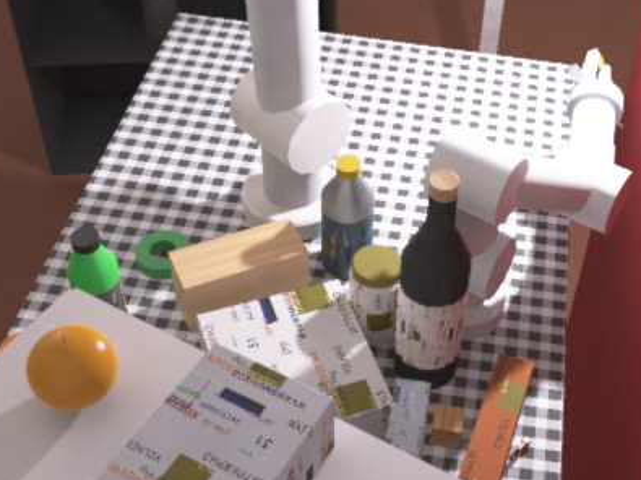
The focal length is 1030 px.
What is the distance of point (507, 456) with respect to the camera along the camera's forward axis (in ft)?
3.66

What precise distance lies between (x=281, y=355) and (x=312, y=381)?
0.05m

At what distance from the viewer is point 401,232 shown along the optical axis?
1386mm

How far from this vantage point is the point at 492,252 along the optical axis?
3.844 feet

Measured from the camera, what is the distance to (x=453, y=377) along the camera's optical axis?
1220mm

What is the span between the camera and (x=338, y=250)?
4.247 ft

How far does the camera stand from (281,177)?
1.33 meters

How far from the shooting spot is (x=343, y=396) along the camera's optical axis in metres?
1.13

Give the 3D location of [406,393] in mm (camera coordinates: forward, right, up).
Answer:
(1005, 83, -149)

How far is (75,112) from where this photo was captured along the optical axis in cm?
262.3

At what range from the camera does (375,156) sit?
4.896 feet

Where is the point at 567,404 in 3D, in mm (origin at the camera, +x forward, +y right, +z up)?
(1931, 467, -314)

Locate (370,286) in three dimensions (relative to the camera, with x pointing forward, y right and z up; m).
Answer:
(1.174, 0.057, -0.052)
